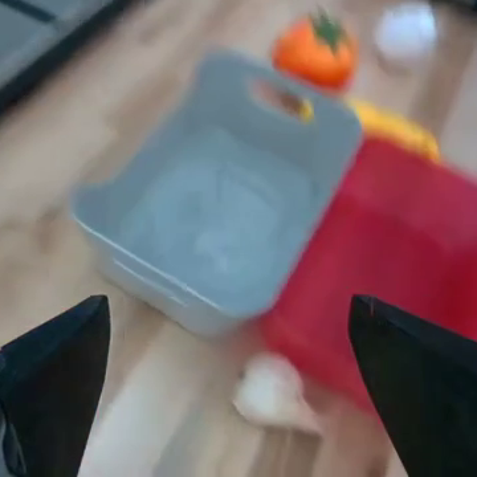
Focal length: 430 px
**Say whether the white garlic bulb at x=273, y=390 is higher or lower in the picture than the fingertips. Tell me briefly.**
The white garlic bulb at x=273, y=390 is lower in the picture.

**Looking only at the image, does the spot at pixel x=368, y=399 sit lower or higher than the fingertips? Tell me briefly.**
In the image, the spot at pixel x=368, y=399 appears lower than the fingertips.

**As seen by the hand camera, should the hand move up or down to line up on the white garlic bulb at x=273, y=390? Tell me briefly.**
Camera frame says down.

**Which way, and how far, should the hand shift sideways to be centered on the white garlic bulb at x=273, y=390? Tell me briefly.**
Probably 1.5 inches to the right.

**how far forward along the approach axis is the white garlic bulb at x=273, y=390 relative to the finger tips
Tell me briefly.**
The white garlic bulb at x=273, y=390: 4.6 inches.

